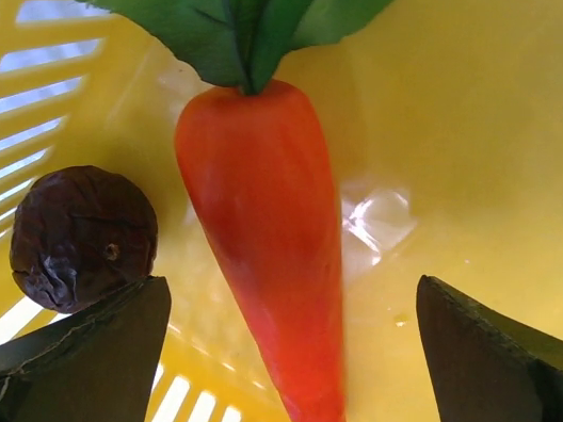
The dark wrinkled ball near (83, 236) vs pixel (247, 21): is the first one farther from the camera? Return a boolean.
True
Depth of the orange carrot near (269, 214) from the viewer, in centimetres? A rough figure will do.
Its depth is about 13 cm.
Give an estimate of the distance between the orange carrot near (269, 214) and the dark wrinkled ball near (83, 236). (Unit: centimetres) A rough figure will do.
Just about 6 cm.
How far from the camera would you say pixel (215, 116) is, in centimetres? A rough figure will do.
About 13 cm from the camera.
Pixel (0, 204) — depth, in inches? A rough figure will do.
Around 6 in.
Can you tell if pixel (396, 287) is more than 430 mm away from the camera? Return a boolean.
False
